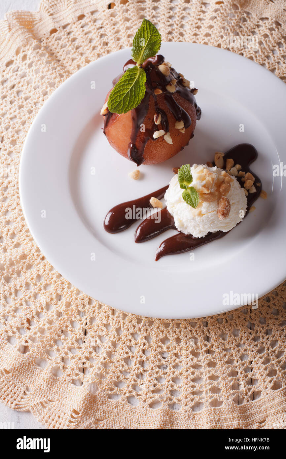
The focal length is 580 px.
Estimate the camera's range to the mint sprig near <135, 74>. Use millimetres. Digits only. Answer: 430
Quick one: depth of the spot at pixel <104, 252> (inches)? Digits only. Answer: 18.3
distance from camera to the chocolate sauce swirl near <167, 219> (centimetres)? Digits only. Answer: 47.2
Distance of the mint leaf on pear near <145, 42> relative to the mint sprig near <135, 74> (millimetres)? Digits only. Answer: 24
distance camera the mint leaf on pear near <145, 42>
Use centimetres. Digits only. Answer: 42.8
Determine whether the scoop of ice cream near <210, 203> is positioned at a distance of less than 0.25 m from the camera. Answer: Nope
